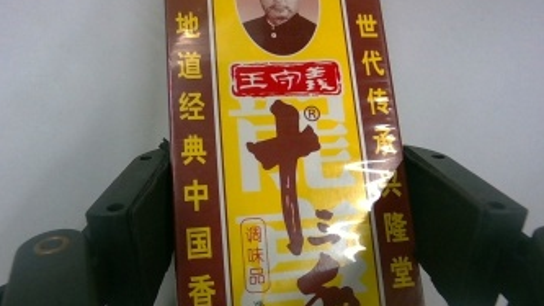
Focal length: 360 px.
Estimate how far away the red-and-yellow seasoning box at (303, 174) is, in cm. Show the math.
Actual size: about 5.1 cm
Endpoints: (175, 190), (401, 163)
Apparent size = sqrt((401 - 175)^2 + (190 - 163)^2) = 228 px
Depth = focal length * actual size / apparent size = 360 * 5.1 / 228 = 8.1 cm
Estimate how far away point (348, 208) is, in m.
0.078
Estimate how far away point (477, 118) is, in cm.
12.3
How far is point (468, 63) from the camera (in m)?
0.127
